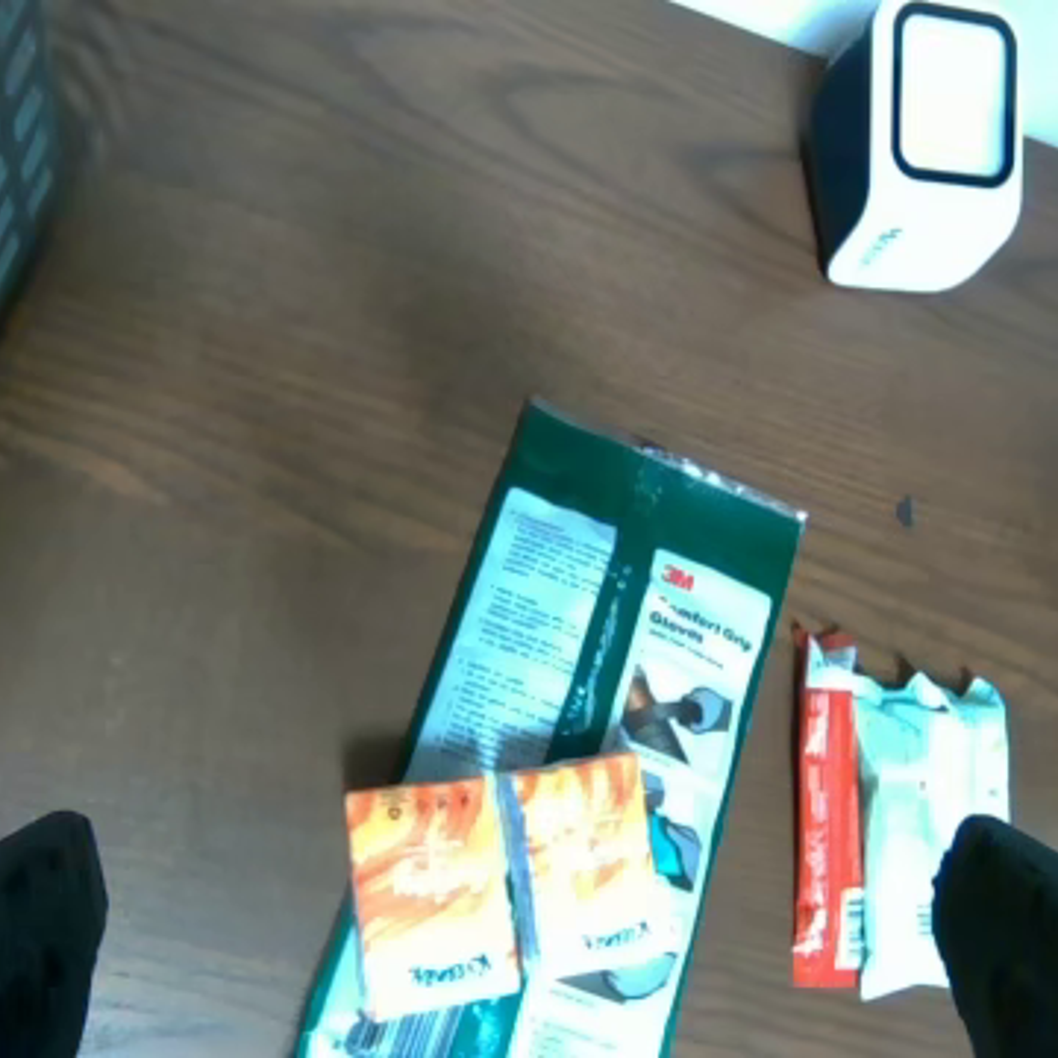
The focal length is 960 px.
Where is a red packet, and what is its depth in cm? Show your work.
Position in the image: (830, 912)
Opposite edges: (828, 636), (828, 985)
Size in pixels = 985 - 636 = 349 px
True size ≈ 14.6 cm
Distance = focal length * true size / size in pixels = 960 * 14.6 / 349 = 40.2 cm
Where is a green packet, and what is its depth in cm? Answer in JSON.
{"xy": [606, 636], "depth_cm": 40.6}
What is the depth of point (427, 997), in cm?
32.4
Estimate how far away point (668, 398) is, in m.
0.457
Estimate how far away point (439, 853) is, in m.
0.336
